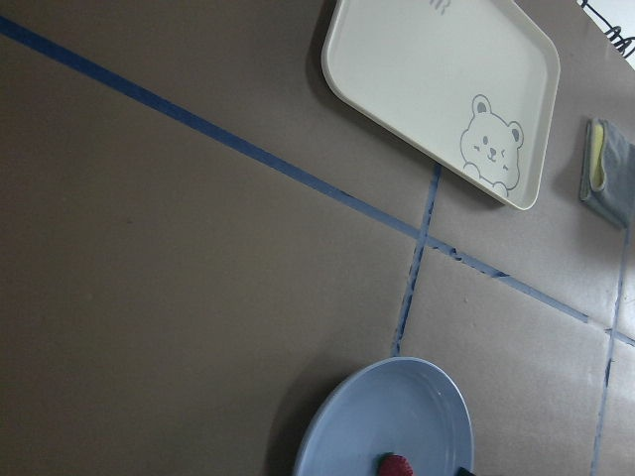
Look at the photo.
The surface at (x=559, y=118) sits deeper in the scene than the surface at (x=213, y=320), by 10 inches.
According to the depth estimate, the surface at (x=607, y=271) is 26 inches from the camera.
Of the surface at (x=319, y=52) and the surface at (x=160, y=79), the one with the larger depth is the surface at (x=319, y=52).
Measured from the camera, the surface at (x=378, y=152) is 17 inches away.
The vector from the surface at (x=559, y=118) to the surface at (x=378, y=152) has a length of 12 inches.
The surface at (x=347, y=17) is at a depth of 16 inches.
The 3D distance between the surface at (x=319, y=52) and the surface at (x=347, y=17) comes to 2 inches.
